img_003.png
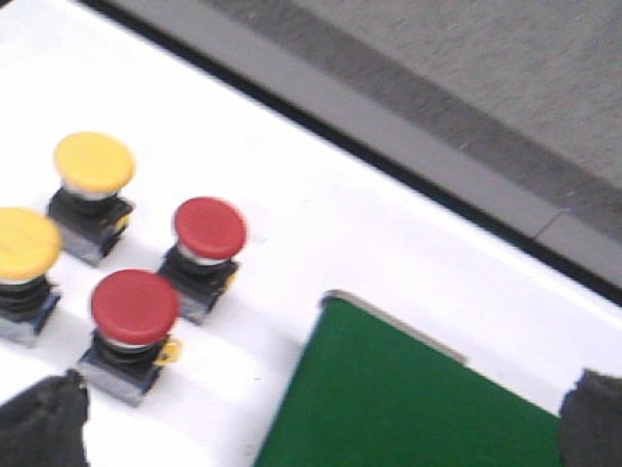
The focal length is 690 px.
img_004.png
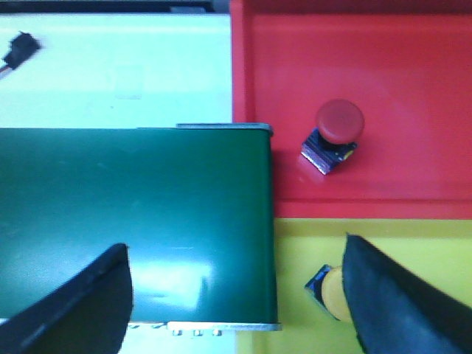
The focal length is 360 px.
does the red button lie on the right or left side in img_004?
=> right
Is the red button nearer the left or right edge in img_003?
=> left
